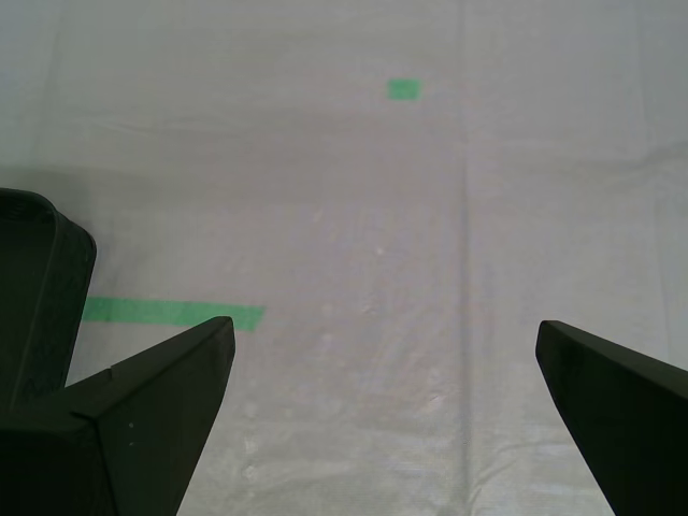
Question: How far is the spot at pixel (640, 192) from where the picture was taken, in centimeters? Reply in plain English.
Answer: The camera is separated from the spot at pixel (640, 192) by 36.0 cm.

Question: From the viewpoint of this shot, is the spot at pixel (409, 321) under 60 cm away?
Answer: Yes.

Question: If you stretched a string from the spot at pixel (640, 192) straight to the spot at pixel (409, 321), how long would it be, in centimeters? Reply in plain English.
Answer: The 3D distance between the spot at pixel (640, 192) and the spot at pixel (409, 321) comes to 23.5 cm.

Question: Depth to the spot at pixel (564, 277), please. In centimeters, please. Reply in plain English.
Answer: The spot at pixel (564, 277) sits 34.2 cm from the camera.

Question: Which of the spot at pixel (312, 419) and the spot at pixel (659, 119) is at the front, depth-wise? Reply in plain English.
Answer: When the spot at pixel (312, 419) and the spot at pixel (659, 119) are compared by distance to the camera, the closer is the spot at pixel (312, 419).

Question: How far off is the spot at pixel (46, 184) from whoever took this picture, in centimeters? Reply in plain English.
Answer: The estimated depth of the spot at pixel (46, 184) from the camera is 33.8 cm.

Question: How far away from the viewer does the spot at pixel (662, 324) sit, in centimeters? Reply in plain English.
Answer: From where the picture was taken, the spot at pixel (662, 324) is about 33.8 cm away.

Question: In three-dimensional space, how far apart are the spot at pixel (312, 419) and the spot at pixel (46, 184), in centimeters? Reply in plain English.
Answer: Measured point to point, the spot at pixel (312, 419) and the spot at pixel (46, 184) are 28.7 cm apart.

